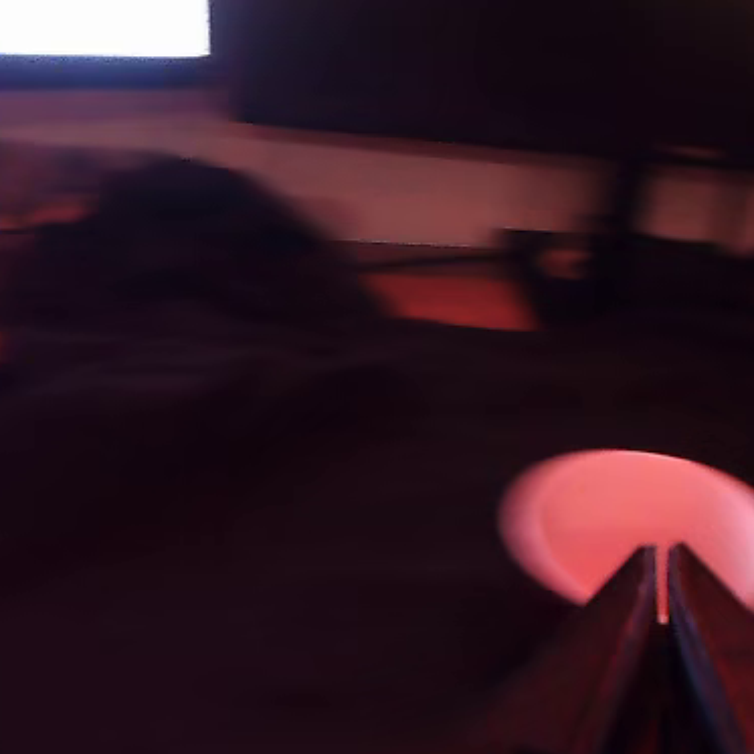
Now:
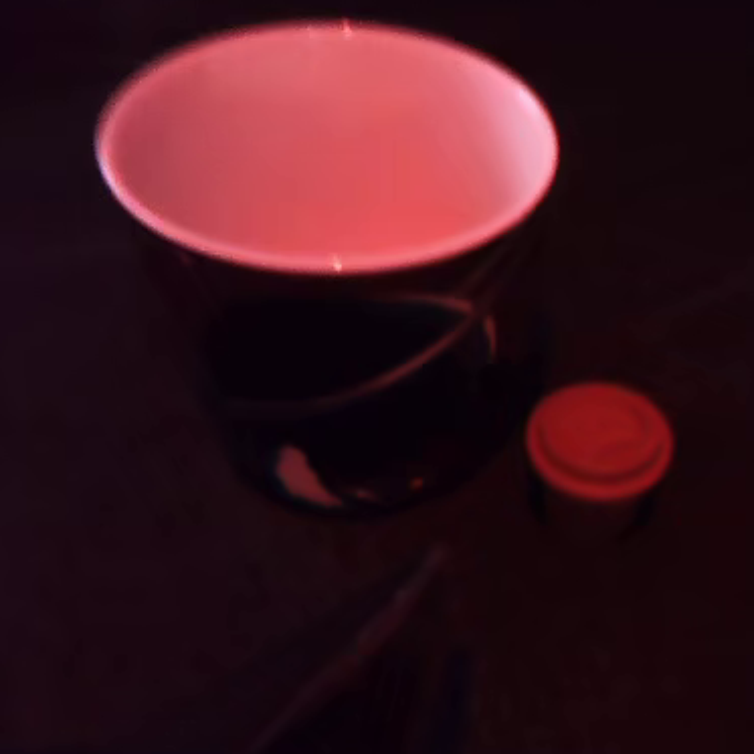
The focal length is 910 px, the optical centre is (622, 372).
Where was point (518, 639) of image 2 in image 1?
out of view
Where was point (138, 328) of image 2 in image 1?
[433, 621]
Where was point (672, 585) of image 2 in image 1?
out of view
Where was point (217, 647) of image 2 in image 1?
out of view
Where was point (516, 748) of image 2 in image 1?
out of view
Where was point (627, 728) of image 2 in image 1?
out of view
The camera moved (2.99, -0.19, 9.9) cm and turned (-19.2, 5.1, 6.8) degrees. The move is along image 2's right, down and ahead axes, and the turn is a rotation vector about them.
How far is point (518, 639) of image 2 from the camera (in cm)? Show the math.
In image 1: out of view, so can't triangulate
Depth by eye ≈ 18.6 cm
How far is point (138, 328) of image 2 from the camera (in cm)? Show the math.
In image 1: (433, 621)
Lens distortion: small
Without the rotation = (433, 621) rotated by (19.2, -5.1, -6.8) degrees = (368, 337)
Shift in x = 368 - 138 = 230 px
Pixels from centre = 368 - 622 = -254 px
Depth = (focal length × move right - pixels from centre × move ahead) / shift = (910 × 2.99 - (-254) × 9.9) / 230 = (2720.9 - (-2514.6)) / 230 = 5235.5 / 230 = 22.8 cm
